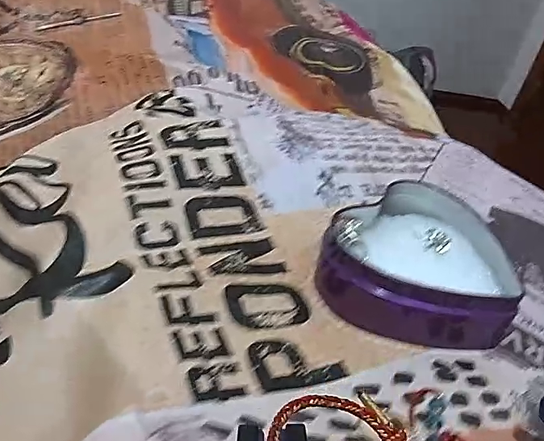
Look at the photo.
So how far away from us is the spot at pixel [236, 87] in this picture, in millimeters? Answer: 466 millimeters
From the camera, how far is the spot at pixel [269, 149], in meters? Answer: 0.306 meters
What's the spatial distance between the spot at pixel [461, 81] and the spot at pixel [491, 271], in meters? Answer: 2.027 meters
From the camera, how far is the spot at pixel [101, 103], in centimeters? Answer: 44.2 centimeters
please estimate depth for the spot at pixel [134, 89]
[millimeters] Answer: 454 millimeters
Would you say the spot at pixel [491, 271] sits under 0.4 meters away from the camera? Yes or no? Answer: yes
